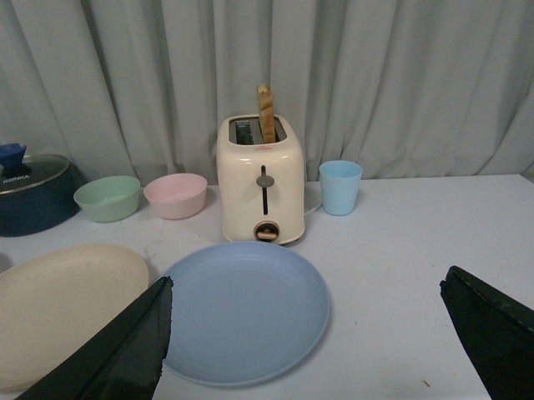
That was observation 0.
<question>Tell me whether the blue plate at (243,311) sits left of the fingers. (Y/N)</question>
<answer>Y</answer>
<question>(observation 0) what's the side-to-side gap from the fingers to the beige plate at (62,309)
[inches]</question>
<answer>left by 10.9 inches</answer>
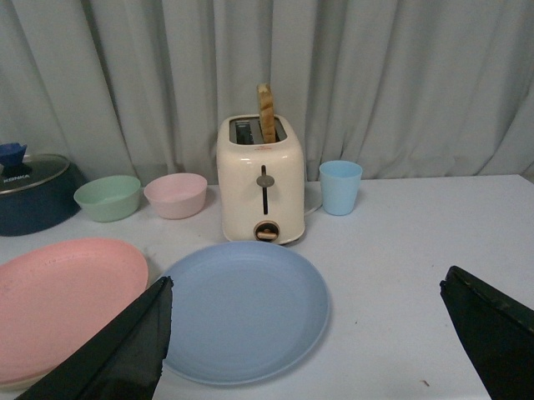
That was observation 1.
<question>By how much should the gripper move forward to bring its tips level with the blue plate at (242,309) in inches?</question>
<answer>~8.9 inches</answer>
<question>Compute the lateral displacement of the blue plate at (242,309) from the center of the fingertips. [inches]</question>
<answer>left by 1.6 inches</answer>
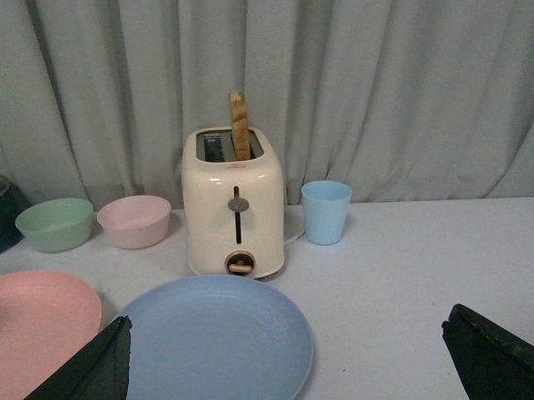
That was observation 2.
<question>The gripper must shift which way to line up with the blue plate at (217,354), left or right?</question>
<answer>left</answer>
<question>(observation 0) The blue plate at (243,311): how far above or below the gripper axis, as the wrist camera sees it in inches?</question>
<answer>down by 10.3 inches</answer>
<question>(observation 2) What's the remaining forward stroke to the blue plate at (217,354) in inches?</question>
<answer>~8.9 inches</answer>
